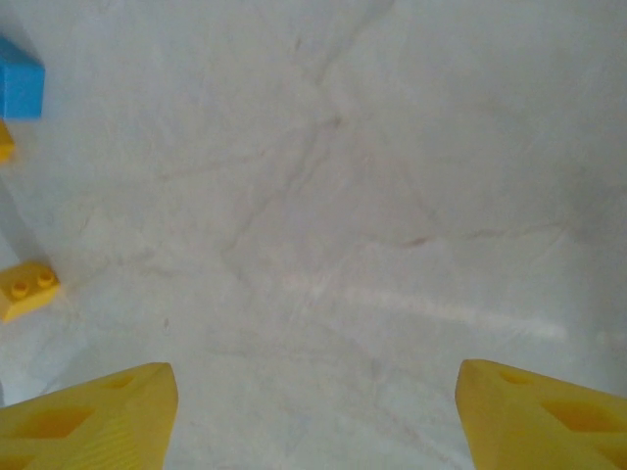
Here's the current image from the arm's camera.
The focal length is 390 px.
Q1. Toward which side edge of the image should the yellow lego at pixel [27, 289] be moved to line up with the gripper?
A1. right

Q2. In the frame, are the gripper jaws left or right of the blue lego at pixel [20, 90]?
A2. right

Q3. Up or down in the image: which way must the yellow lego at pixel [27, 289] move to reach the blue lego at pixel [20, 90]?
A3. up

Q4. Would going 6 cm forward leave the gripper's fingertips short of the blue lego at pixel [20, 90]?
A4. yes

